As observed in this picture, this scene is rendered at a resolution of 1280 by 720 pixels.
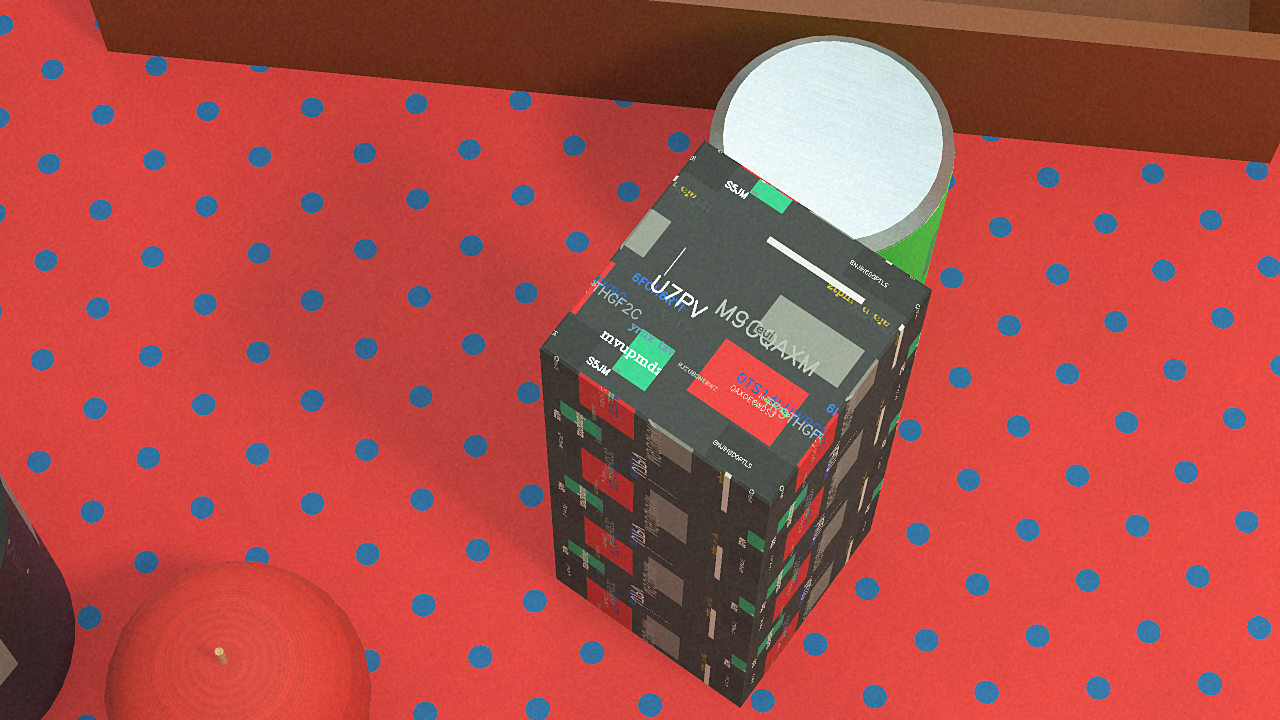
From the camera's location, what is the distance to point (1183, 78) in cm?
95.5

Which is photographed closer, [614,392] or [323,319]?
[614,392]

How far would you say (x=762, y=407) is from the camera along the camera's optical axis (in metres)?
0.754

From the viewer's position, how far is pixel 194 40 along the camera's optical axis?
1.004 meters

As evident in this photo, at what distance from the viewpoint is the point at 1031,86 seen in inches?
38.24

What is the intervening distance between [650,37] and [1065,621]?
23.2 centimetres

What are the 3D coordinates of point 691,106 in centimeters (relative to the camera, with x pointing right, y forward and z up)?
(1.8, 101.2, 8.7)

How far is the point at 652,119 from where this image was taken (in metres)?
1.011

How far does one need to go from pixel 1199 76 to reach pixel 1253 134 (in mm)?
45

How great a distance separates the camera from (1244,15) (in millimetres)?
1023

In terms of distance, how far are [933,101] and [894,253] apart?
0.048 m

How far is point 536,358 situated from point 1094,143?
0.204 meters

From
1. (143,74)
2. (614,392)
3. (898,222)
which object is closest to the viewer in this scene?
(614,392)

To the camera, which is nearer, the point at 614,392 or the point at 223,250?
the point at 614,392

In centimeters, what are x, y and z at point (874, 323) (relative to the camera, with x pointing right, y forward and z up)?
(6.0, 76.2, 0.9)

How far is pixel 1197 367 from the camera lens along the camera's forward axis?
979 mm

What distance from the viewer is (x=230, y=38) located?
1000 mm
